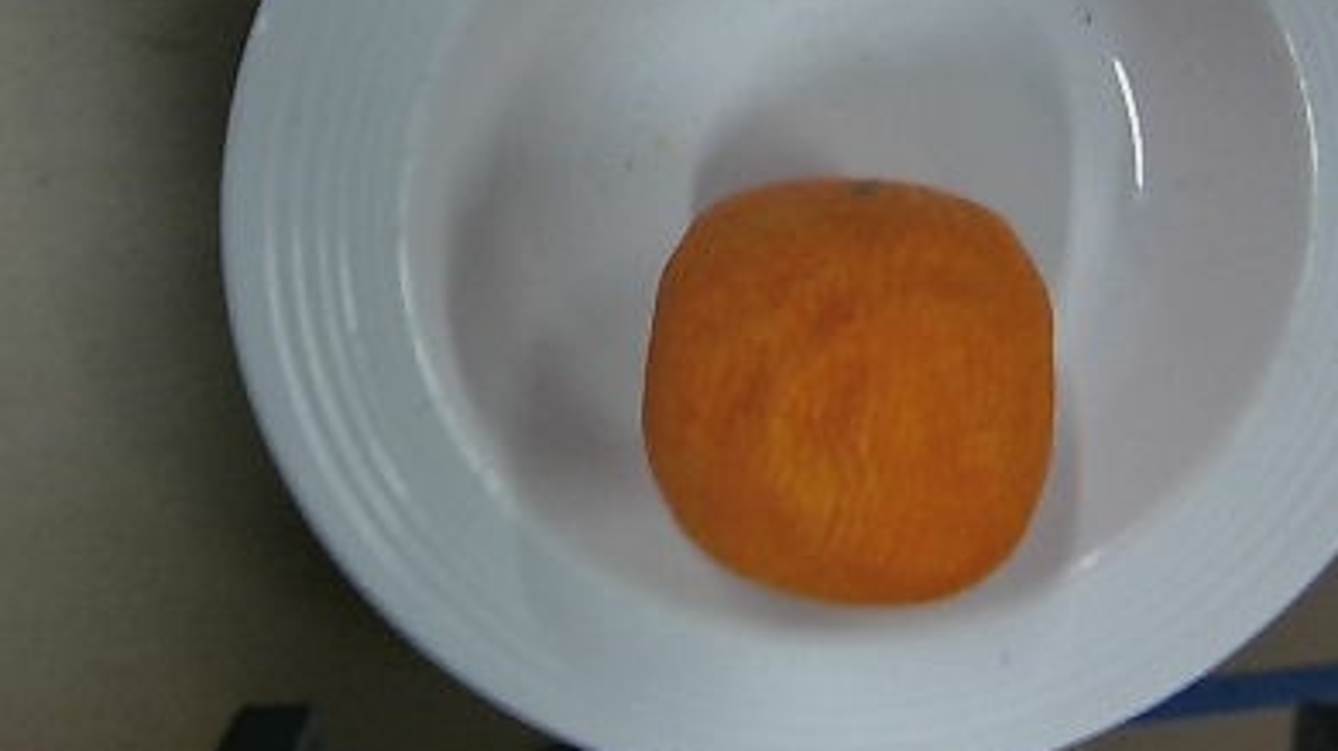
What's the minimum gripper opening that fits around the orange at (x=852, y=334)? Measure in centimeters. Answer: My estimate is 7.2 centimeters.
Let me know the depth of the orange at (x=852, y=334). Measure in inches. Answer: 10.5 inches from the camera.
